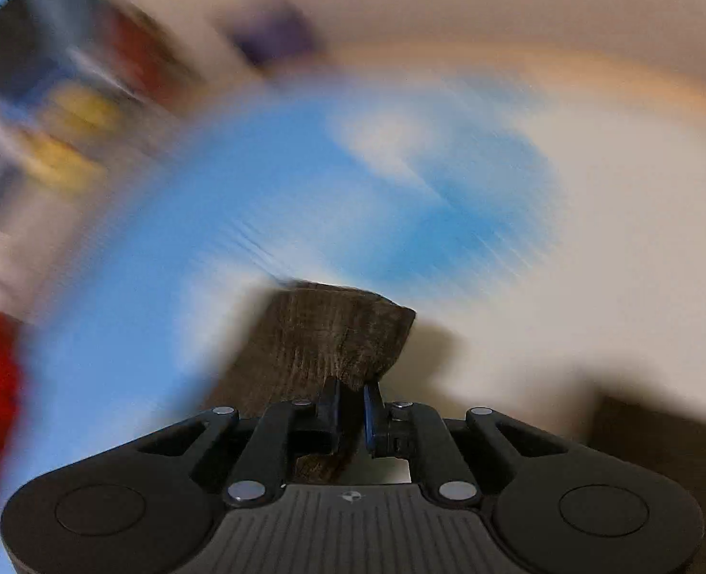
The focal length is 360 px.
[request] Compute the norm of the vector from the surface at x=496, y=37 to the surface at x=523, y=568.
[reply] 893 millimetres
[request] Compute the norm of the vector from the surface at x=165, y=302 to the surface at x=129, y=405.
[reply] 147 millimetres
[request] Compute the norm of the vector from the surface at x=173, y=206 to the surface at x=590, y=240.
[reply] 671 millimetres
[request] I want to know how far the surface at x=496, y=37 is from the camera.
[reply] 617 millimetres
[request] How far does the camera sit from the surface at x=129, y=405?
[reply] 350 millimetres
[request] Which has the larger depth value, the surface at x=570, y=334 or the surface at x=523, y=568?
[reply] The surface at x=570, y=334
